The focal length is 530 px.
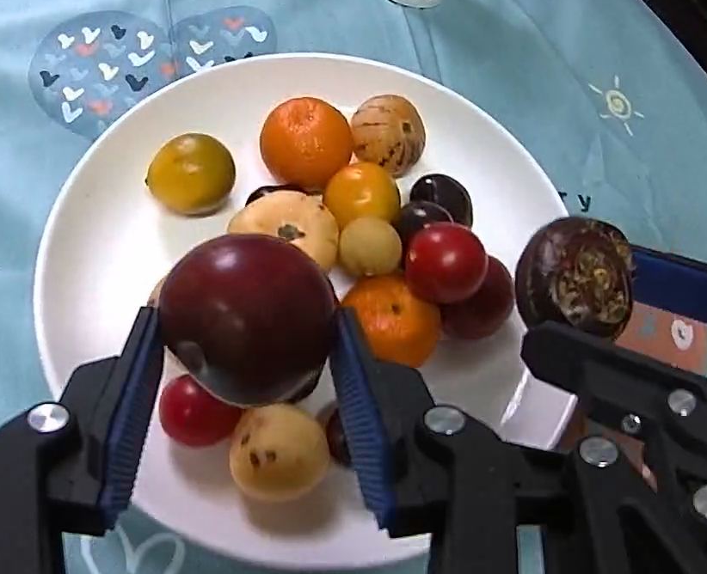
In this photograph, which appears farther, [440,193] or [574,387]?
[440,193]

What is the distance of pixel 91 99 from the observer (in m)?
0.27

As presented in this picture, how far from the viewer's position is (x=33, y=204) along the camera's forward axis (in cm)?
24.3

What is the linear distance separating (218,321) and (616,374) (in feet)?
0.31

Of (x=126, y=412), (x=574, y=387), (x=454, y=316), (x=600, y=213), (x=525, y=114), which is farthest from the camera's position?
(x=525, y=114)

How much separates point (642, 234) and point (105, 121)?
332mm

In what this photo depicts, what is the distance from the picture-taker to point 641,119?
32.9 cm

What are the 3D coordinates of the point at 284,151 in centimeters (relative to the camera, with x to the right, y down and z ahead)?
(-3.2, -6.3, 24.1)

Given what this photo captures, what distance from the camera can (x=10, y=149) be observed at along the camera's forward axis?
25.1 centimetres

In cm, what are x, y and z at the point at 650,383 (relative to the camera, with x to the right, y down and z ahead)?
(7.2, 2.6, 11.1)

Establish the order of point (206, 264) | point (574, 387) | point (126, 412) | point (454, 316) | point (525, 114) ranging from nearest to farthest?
point (126, 412), point (206, 264), point (574, 387), point (454, 316), point (525, 114)

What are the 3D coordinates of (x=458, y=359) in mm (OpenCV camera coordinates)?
(50, 35, 246)

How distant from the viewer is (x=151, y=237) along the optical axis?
24.1 centimetres

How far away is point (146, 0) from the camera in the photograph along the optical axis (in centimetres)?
31.0

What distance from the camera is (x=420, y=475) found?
3.15 inches

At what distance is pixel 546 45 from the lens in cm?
34.9

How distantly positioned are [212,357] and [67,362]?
121mm

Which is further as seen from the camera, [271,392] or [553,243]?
[553,243]

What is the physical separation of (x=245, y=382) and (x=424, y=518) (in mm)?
50

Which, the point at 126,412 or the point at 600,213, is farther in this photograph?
the point at 600,213

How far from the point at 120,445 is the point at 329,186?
0.18 m

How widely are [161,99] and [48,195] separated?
8.2cm

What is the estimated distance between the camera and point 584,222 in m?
0.14
